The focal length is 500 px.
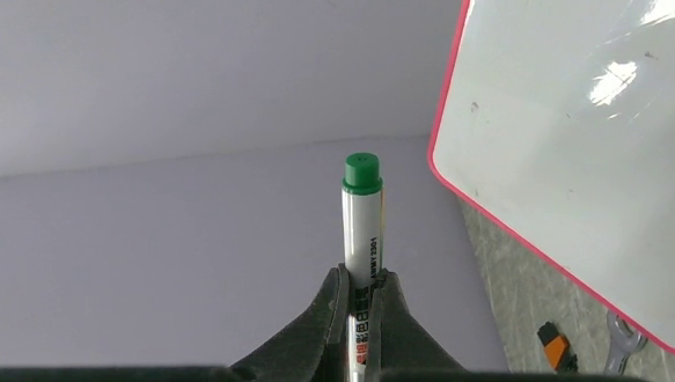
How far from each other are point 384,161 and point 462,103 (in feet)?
1.767

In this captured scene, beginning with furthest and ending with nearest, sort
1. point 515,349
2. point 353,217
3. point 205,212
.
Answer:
point 205,212
point 515,349
point 353,217

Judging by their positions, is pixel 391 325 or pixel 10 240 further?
pixel 10 240

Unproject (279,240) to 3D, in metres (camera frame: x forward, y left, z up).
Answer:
(0.846, 0.094, -0.083)

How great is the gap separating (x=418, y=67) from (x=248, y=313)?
469 mm

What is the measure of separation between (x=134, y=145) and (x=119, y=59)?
0.640ft

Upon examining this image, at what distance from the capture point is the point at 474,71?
375 mm

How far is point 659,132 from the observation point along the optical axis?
11.31 inches

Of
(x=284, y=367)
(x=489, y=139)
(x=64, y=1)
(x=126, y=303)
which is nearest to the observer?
(x=284, y=367)

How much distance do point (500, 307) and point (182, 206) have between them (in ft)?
1.781

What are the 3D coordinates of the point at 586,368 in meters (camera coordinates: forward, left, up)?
(0.532, -0.282, -0.201)

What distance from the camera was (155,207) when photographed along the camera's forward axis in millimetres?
861

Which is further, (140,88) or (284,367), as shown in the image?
(140,88)

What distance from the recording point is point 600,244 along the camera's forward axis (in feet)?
1.202

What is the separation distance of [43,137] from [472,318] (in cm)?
72.2

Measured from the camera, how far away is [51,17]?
62.2 cm

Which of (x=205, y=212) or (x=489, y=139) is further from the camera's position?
(x=205, y=212)

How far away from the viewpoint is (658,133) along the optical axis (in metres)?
0.289

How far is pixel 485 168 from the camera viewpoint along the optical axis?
421mm

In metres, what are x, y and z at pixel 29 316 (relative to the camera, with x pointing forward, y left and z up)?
(0.766, 0.448, -0.185)

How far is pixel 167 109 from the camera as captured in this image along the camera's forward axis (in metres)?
0.794

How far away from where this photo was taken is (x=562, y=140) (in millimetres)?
346

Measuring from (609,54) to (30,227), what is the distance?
2.797 feet
